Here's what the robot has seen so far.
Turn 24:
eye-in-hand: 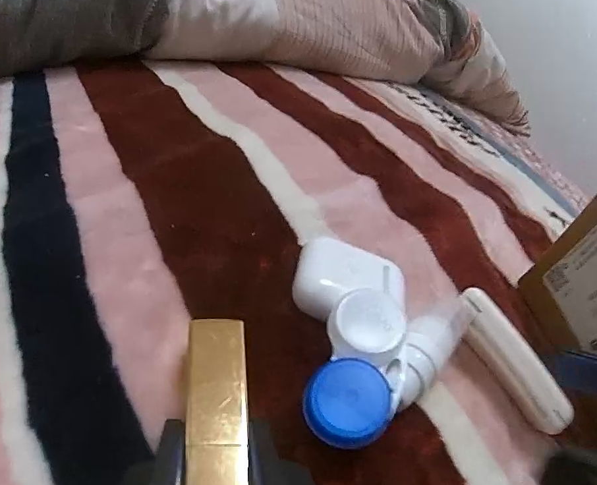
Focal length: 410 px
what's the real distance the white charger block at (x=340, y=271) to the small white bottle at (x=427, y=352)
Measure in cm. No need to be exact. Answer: approx. 5 cm
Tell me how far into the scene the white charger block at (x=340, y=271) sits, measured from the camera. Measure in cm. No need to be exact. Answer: approx. 17 cm
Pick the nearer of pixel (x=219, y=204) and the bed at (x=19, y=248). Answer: the bed at (x=19, y=248)
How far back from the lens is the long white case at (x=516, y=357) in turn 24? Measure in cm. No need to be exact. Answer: approx. 16 cm
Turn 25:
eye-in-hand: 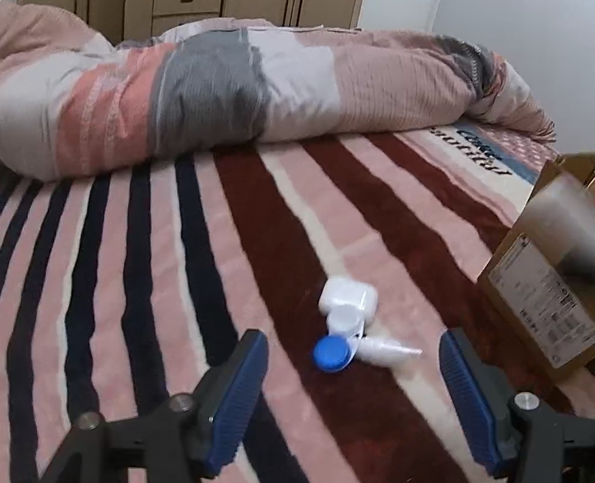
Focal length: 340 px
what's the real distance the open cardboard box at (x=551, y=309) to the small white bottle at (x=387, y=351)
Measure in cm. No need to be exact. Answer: approx. 16 cm
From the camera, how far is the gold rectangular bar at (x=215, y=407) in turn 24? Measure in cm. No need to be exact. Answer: approx. 11 cm
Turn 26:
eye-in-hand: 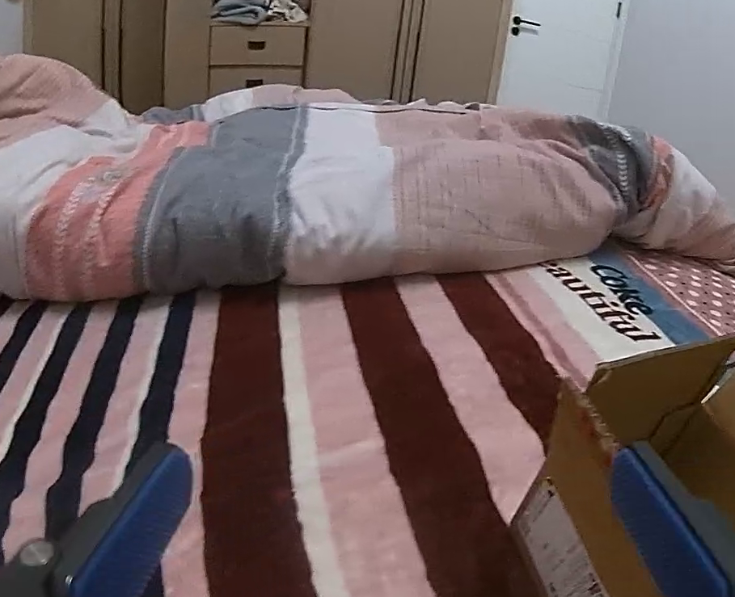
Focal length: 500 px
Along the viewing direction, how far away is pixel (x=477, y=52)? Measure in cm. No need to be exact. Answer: approx. 198 cm
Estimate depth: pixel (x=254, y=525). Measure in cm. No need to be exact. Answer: approx. 33 cm
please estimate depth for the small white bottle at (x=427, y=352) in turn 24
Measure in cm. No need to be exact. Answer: approx. 15 cm
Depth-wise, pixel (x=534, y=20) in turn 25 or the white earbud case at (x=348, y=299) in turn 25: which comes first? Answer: the white earbud case at (x=348, y=299) in turn 25
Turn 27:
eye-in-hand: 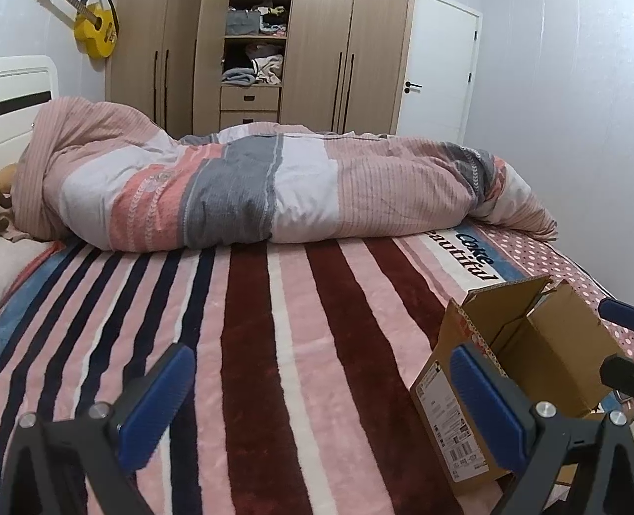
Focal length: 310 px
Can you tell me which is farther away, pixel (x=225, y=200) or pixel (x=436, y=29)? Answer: pixel (x=436, y=29)
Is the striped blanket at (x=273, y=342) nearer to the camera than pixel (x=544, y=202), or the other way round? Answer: the striped blanket at (x=273, y=342)
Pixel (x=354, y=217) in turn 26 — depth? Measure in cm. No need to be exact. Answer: approx. 61 cm
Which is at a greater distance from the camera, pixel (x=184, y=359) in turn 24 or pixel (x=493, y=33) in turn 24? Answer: pixel (x=493, y=33) in turn 24
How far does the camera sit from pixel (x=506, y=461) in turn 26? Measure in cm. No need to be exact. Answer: approx. 39 cm
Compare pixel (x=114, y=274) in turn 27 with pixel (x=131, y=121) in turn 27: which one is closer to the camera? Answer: pixel (x=114, y=274) in turn 27
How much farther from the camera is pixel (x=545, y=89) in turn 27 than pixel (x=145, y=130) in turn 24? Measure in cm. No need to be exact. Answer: 131 cm
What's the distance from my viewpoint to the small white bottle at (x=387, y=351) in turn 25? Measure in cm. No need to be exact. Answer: approx. 27 cm
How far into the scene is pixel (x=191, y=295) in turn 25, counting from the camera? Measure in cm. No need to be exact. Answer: approx. 31 cm
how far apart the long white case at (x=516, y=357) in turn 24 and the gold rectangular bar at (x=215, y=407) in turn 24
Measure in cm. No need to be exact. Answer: approx. 14 cm
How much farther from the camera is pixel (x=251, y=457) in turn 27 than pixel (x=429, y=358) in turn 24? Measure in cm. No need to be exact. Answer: 11 cm
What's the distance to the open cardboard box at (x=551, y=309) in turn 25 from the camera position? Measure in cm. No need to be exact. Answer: approx. 25 cm
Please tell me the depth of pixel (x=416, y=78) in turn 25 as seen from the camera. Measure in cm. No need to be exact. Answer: approx. 64 cm
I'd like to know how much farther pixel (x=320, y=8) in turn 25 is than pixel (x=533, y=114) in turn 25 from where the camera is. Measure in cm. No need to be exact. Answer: approx. 98 cm
